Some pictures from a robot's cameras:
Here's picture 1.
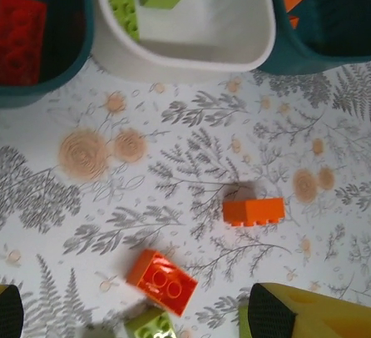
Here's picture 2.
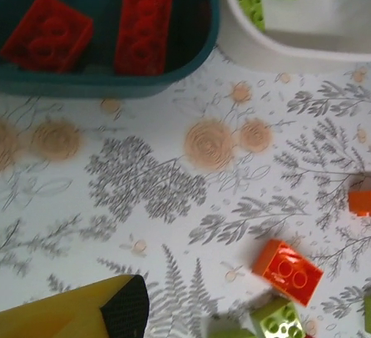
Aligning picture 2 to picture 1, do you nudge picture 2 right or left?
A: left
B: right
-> A
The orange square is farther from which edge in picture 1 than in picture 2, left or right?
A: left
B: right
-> B
